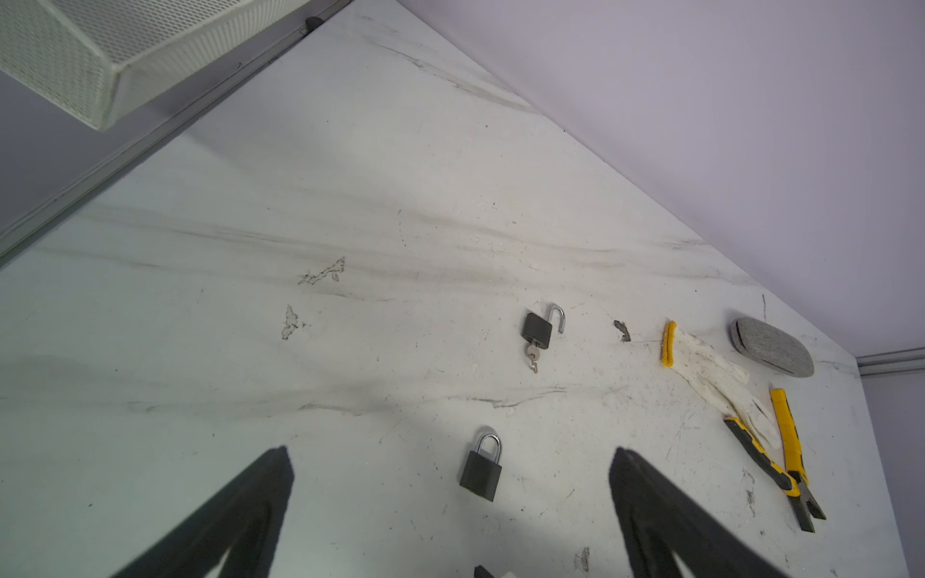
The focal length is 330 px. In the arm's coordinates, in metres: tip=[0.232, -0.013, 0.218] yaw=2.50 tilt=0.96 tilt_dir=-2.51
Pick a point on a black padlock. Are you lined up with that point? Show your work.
Black padlock: pixel (483, 470)
Spot straight below the gripper: (355, 458)
Offset right in the picture: about 0.111 m
Offset up in the picture: about -0.011 m
Picture right, in the arm's axes = (cos(yaw), sin(yaw)) = (cos(2.50), sin(2.50)) = (-0.801, 0.598)
Picture up, in the arm's axes = (-sin(yaw), cos(yaw)) = (-0.598, -0.801)
Move = offset right * picture right + offset up * picture up = 0.111 * (-0.801, 0.598) + (-0.011) * (-0.598, -0.801) = (-0.082, 0.075) m
Target = tip + move = (0.232, -0.013) + (-0.082, 0.075) = (0.150, 0.062) m
Length of the move = sqrt((-0.082)^2 + 0.075^2) = 0.111 m
Lined up (within 0.02 m)? 0.111 >= 0.02, so no
